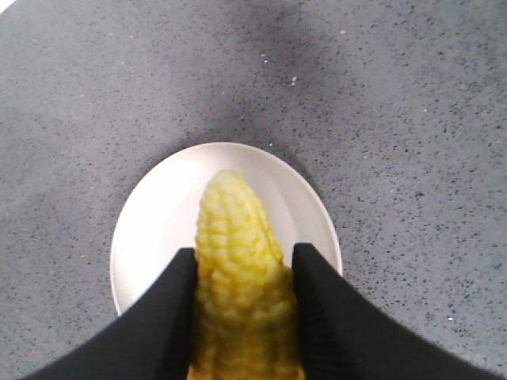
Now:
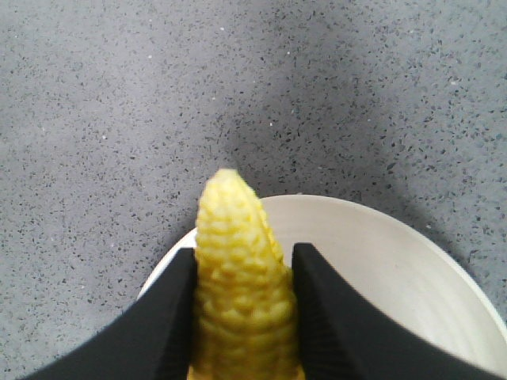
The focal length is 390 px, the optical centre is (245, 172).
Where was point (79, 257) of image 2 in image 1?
[74, 238]
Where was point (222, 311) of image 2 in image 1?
moved
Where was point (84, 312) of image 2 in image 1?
[87, 271]
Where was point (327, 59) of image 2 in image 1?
[189, 63]
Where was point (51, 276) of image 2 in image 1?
[59, 257]
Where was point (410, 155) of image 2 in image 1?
[249, 106]
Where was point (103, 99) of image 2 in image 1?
[60, 133]
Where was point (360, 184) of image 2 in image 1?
[226, 132]
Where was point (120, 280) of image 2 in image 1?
[103, 243]
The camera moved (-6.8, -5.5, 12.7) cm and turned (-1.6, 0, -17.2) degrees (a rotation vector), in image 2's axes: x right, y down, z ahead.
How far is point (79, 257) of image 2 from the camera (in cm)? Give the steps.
Same point in image 1: (74, 238)
Lens distortion: small
Corrected for the turn = (74, 238) rotated by (1.6, 0, 17.2) degrees = (64, 174)
Parallax in y = 174 − 257 = -83 px
Pixels from centre = 174 − 172 = 2 px
Depth = (focal length × move down − pixels from centre × move ahead) / parallax = (390 × (-5.5) − 2 × 12.7) / (-83) = (-2145 − 25.4) / (-83) = -2170.4 / (-83) = 26.1 cm
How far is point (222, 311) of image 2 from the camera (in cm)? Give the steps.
Same point in image 1: it moved, so can't triangulate
Depth by eye ≈ 9.3 cm
